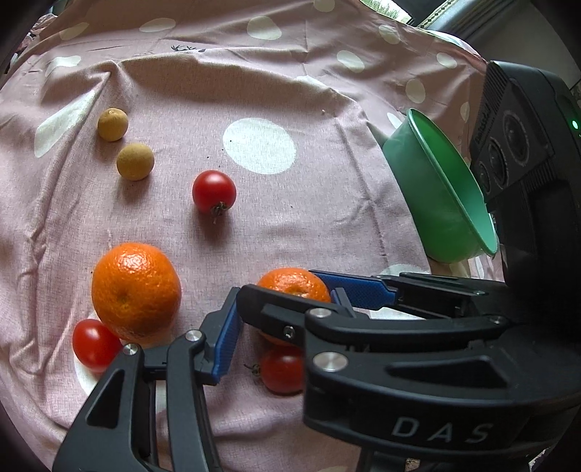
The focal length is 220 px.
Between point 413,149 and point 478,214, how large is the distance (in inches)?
7.45

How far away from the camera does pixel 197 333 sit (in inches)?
2.94

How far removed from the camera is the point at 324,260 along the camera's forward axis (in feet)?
0.524

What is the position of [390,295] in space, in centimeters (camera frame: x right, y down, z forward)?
(5.2, 3.0, 10.7)

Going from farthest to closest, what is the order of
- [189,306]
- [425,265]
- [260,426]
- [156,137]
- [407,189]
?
[407,189], [425,265], [156,137], [189,306], [260,426]

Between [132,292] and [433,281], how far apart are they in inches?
5.95

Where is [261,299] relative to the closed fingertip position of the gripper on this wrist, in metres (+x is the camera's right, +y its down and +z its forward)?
(-0.012, -0.010, -0.043)

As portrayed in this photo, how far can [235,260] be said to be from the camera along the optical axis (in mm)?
132

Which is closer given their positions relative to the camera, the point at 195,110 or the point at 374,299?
the point at 374,299

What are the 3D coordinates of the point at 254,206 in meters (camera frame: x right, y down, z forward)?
(-0.026, -0.022, 0.153)

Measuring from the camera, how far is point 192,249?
0.123 meters

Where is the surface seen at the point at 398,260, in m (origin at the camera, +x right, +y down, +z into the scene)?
(0.091, 0.019, 0.173)

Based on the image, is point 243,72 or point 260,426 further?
point 243,72

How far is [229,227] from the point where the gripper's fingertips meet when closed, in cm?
5.8

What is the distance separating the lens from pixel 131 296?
0.066 metres

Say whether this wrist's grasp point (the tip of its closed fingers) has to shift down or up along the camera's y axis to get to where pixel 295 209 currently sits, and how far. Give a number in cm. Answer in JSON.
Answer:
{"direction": "up", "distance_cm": 5.6}

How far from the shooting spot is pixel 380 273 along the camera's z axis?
0.169m

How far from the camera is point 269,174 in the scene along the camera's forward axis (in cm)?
17.1

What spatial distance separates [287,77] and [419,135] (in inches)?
5.79

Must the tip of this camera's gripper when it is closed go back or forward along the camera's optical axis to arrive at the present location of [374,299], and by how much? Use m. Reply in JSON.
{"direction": "back", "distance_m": 0.019}

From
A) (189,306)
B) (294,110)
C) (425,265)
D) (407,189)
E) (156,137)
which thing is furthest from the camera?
(294,110)

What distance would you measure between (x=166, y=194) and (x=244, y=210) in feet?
0.180

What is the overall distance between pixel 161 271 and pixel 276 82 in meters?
0.209

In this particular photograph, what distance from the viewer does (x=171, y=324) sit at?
0.084 metres

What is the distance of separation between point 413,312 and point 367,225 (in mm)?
95

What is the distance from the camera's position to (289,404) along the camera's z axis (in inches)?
3.28

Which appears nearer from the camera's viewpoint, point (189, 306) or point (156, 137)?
point (189, 306)
